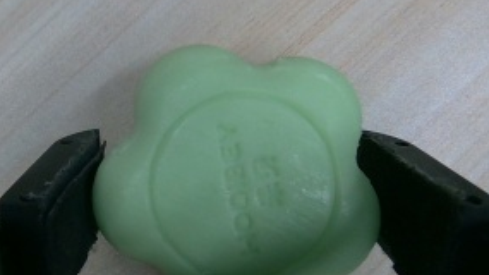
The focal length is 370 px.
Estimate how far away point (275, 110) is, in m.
0.071
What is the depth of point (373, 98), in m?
0.113
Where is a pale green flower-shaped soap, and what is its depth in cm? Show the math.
Pixel: (237, 201)
Edge pixels: (95, 187), (369, 187)
Span in pixels = 369 − 95 = 274 px
Real span ≈ 5.6 cm
Distance from the camera = focal length × real span ÷ span in pixels = 370 × 5.6 ÷ 274 = 7.6 cm
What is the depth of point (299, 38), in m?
0.113
